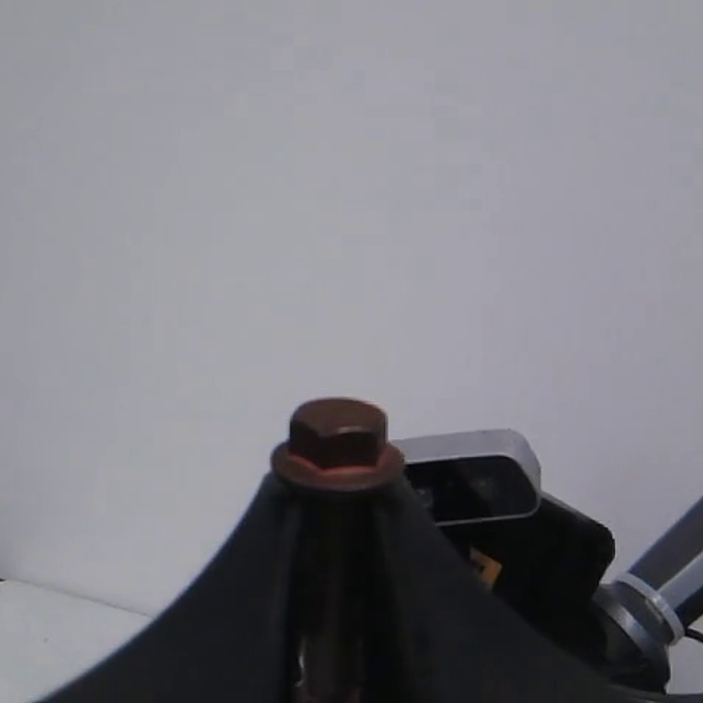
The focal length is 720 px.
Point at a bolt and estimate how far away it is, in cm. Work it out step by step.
Position in the image: (336, 432)
Edges: (289, 434), (385, 434)
Size in pixels = 385 - 289 = 96 px
Actual size ~ 1.4 cm
Depth = focal length * actual size / size in pixels = 720 * 1.4 / 96 = 10.5 cm
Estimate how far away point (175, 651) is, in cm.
6.8
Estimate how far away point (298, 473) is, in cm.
10.2
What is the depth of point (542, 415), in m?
0.642
